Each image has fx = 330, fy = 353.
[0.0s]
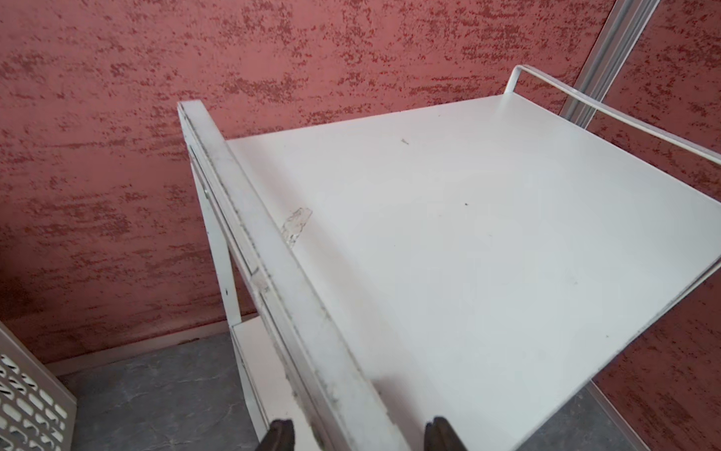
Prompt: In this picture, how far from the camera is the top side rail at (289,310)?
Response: Approximately 92 mm.

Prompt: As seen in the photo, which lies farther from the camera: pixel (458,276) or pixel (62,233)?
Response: Pixel (62,233) is deeper.

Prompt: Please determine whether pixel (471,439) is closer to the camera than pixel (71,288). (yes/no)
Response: yes

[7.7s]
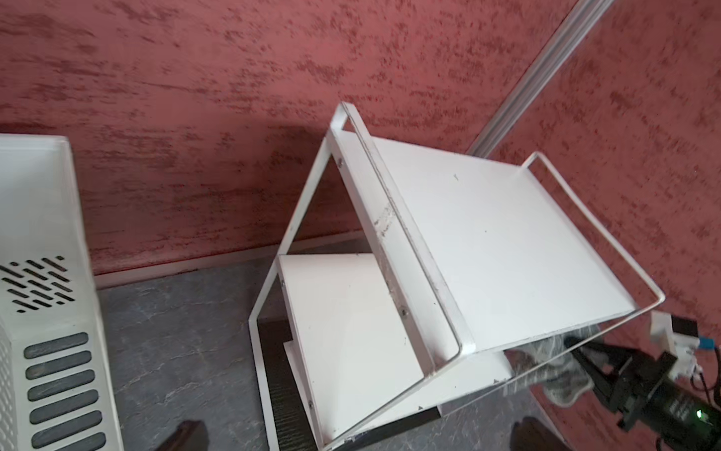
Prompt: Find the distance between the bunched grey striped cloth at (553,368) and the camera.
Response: Somewhere near 434 mm.

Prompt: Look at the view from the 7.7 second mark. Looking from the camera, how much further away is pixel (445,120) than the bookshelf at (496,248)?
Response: Roughly 358 mm.

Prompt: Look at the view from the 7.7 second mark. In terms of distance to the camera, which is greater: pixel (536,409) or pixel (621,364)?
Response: Pixel (536,409) lies farther out.

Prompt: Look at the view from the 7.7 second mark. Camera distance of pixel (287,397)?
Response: Depth: 460 mm.

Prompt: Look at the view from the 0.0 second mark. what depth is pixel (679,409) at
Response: 450 mm.

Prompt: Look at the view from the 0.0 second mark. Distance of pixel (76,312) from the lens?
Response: I'd say 415 mm.

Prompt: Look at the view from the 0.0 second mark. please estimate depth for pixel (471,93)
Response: I'd say 440 mm.

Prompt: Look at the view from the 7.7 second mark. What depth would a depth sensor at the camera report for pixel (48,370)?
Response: It's about 372 mm away.

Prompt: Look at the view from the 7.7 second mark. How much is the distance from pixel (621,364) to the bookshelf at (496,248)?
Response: That's roughly 265 mm.

